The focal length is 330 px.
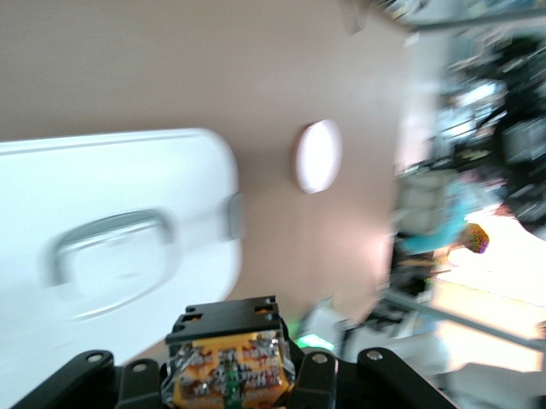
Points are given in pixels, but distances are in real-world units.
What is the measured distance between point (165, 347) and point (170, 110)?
1.123 ft

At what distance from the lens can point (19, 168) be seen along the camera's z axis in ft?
0.822

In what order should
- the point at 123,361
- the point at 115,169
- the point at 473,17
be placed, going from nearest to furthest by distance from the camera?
the point at 115,169 → the point at 123,361 → the point at 473,17

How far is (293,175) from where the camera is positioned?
0.816m

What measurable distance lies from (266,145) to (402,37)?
0.894 metres

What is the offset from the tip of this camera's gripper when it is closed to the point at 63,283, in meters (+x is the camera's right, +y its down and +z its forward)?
(-0.178, 0.004, 0.126)

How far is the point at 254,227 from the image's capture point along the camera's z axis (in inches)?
28.76

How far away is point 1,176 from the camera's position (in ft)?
0.796

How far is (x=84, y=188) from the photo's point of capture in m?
0.291

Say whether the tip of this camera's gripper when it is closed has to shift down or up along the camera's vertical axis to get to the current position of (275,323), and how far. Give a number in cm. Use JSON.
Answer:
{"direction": "up", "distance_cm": 2.3}

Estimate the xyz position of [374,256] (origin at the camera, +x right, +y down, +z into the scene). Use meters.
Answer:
(0.431, 0.210, 1.446)

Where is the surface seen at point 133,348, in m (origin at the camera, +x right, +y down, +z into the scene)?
(-0.156, 0.154, 0.360)

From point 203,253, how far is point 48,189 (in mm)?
193

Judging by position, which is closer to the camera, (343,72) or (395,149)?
(343,72)

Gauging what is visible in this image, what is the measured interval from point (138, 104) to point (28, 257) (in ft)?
0.922

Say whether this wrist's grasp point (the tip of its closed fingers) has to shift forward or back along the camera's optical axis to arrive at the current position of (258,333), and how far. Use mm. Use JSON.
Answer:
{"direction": "back", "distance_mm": 55}

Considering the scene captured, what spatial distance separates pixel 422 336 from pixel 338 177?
0.509m

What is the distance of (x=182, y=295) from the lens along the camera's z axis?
15.86 inches

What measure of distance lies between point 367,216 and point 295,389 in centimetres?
124.5

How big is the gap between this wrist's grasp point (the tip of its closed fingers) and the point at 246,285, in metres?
0.598

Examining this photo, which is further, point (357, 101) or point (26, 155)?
point (357, 101)

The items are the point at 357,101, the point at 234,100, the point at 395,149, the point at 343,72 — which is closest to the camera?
the point at 234,100

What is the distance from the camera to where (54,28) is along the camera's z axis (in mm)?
378

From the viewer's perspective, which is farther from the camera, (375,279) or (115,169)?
(375,279)

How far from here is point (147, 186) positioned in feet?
1.118

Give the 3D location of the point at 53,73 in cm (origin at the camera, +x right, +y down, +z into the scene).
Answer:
(-26.1, -15.8, 38.5)

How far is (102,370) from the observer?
0.100 m
